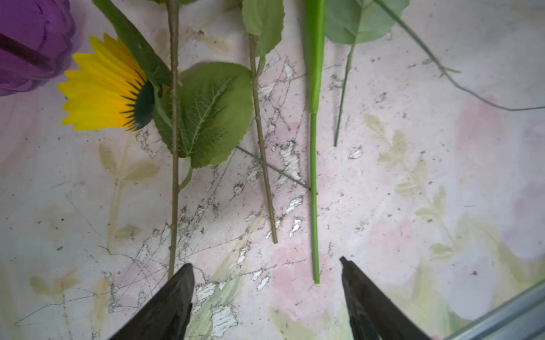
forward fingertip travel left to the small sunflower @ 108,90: 59 millimetres
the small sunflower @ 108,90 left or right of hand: Left
